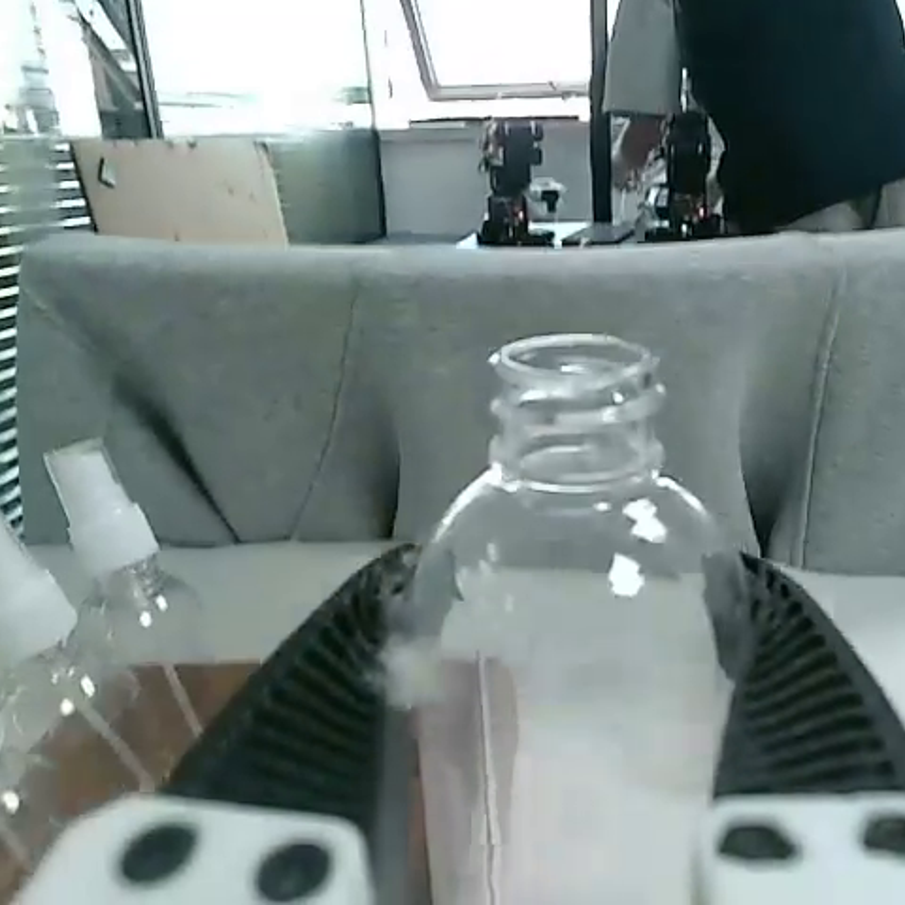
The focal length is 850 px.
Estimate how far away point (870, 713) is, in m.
0.089
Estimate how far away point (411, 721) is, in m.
0.101
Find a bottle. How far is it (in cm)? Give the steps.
Position in the image: (568, 660)
Edge pixels: (410, 620), (747, 620)
Apparent size = 747 − 410 = 337 px
Physical size ≈ 4.2 cm
Depth = focal length × physical size / apparent size = 850 × 4.2 / 337 = 10.6 cm
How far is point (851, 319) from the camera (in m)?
0.439
